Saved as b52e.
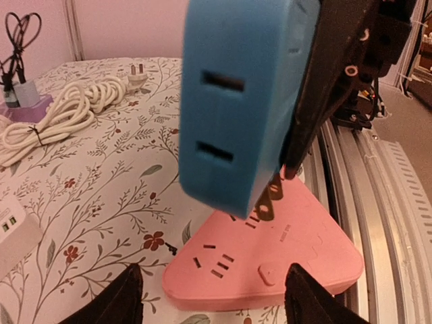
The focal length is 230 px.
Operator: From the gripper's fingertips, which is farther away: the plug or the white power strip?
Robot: plug
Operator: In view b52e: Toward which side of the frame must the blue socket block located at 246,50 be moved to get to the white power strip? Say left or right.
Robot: left
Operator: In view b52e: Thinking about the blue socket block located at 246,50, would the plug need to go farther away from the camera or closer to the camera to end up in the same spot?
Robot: closer
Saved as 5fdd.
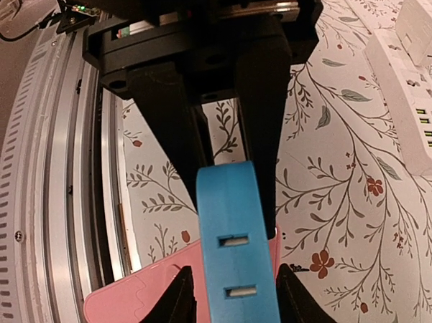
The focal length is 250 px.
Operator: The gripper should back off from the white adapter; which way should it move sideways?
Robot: left
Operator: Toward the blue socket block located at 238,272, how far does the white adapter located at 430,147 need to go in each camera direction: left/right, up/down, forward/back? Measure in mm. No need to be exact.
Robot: left 153; down 31; back 95
